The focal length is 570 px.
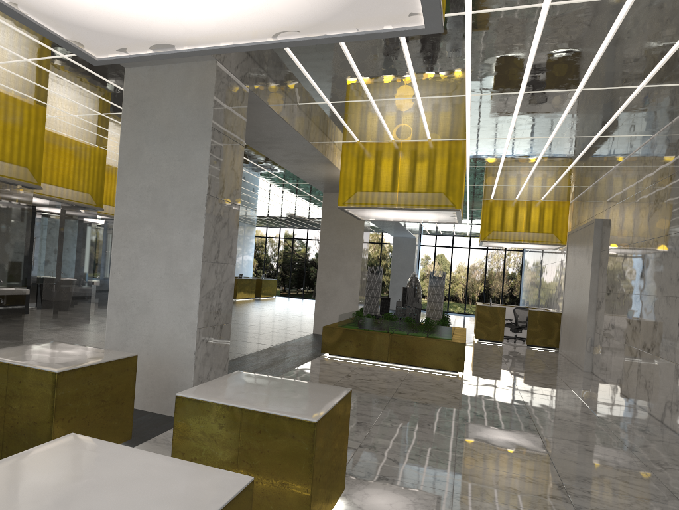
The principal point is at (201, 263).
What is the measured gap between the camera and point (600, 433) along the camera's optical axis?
9542 millimetres

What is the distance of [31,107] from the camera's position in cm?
1363

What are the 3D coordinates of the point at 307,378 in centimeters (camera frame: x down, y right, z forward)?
(251, 230, 1243)

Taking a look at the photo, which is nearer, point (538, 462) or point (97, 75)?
point (538, 462)

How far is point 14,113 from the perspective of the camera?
13.2m

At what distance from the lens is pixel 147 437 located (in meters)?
7.45

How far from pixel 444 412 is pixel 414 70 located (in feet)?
19.8

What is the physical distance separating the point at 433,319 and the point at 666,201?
6.65 m

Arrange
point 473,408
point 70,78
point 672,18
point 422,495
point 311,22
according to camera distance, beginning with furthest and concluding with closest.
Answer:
point 70,78, point 473,408, point 672,18, point 422,495, point 311,22

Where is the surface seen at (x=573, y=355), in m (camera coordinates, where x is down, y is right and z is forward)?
(3.03, 12.25, 18.65)

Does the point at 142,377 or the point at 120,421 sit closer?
the point at 120,421

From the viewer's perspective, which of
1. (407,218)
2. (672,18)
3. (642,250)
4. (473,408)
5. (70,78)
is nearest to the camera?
(672,18)

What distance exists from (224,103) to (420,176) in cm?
783

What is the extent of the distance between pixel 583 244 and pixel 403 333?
8.12 meters

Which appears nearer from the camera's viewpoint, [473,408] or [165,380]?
[165,380]

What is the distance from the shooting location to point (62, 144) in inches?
674

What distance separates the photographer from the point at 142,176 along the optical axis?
8.90m

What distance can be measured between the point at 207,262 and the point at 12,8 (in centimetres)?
496

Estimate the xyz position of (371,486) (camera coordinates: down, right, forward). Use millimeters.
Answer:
(2486, 1886, 6323)

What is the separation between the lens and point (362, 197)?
15.2 metres

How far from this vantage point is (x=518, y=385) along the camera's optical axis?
44.6 feet

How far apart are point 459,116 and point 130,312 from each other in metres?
8.37

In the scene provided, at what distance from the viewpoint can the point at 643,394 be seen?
11917mm
